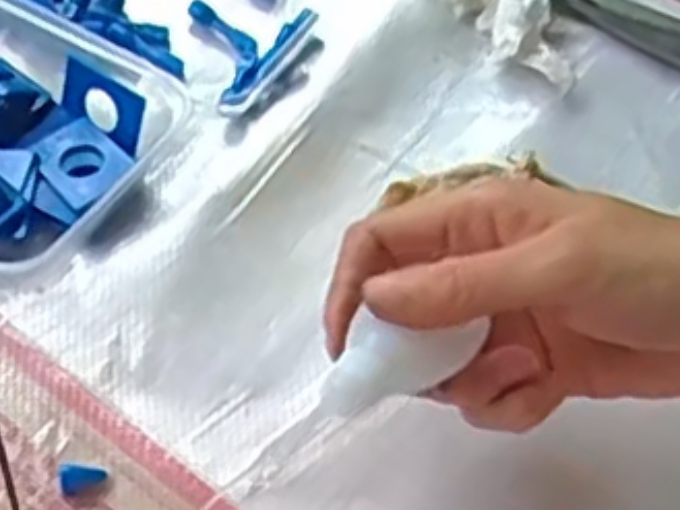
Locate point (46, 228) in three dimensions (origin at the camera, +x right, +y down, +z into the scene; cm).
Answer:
(-11.3, -1.0, 45.8)

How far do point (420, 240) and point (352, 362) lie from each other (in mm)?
54

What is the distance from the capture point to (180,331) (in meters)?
0.444

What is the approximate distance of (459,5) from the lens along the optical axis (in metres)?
0.553

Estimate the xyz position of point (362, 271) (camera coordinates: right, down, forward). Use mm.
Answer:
(7, 5, 379)

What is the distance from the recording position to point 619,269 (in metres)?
0.353

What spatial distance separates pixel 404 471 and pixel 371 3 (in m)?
0.240

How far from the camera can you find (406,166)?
1.641ft

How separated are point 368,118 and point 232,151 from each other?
0.059m

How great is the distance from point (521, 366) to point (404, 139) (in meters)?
0.159

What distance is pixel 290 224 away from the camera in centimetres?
47.7

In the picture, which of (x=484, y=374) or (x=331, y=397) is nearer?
(x=331, y=397)

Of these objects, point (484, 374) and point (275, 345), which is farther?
point (275, 345)

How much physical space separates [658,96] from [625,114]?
0.057 feet

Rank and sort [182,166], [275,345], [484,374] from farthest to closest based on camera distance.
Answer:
1. [182,166]
2. [275,345]
3. [484,374]

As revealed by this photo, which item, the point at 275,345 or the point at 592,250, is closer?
the point at 592,250

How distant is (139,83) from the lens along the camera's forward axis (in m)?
0.481

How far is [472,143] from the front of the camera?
20.13 inches

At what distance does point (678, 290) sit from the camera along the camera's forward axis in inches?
13.99

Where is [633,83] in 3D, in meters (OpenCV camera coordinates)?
(0.124, -0.073, 0.536)

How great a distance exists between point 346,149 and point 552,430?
14.8 cm

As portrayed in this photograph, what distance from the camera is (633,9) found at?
22.45 inches

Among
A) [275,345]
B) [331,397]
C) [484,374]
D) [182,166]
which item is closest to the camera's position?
[331,397]
